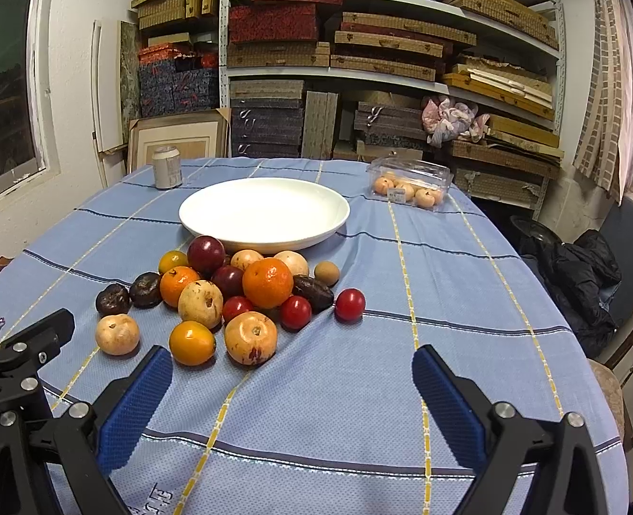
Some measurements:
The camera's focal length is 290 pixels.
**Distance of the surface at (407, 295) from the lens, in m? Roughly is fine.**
0.33 m from the camera.

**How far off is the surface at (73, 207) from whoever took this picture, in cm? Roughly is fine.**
It's 113 cm away.

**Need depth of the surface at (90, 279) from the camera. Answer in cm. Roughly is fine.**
I'd say 30 cm.

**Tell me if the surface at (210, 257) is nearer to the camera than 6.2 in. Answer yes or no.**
no

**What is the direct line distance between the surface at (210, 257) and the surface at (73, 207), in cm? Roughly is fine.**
Best guess: 146 cm.

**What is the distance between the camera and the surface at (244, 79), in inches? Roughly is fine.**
53 in from the camera.

